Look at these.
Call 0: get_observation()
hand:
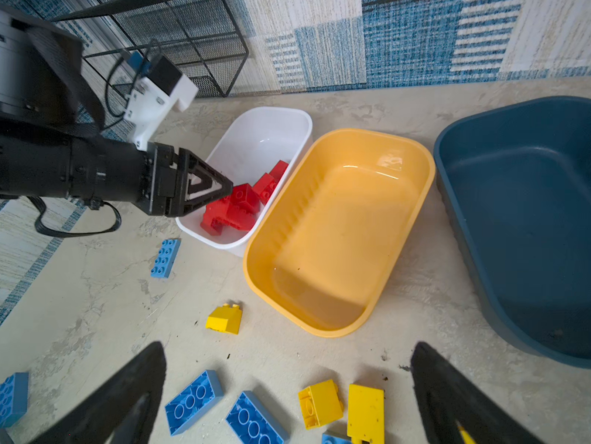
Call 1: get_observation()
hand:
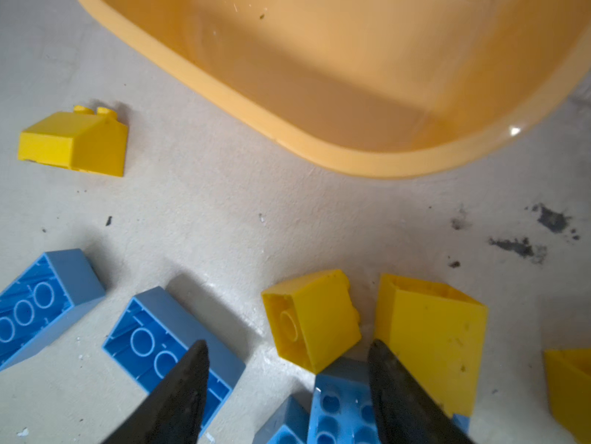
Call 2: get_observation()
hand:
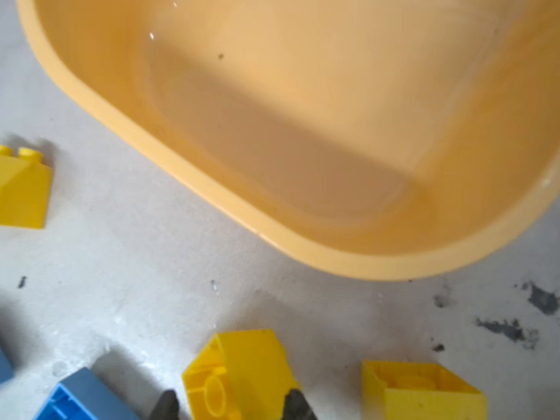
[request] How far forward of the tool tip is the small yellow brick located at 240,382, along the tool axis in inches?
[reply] 0.6
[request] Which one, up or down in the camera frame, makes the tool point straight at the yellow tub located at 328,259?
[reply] up
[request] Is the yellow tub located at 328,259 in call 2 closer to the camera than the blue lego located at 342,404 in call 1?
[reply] Yep
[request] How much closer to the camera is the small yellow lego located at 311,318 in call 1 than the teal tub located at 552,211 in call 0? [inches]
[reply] 6.8
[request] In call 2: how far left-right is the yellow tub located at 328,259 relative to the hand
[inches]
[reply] right: 1.0
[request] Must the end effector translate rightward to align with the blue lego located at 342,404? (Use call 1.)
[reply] Yep
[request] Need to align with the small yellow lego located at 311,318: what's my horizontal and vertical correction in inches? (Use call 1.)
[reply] right: 0.4, then up: 0.3
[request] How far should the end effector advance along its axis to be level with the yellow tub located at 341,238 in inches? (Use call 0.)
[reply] 9.2
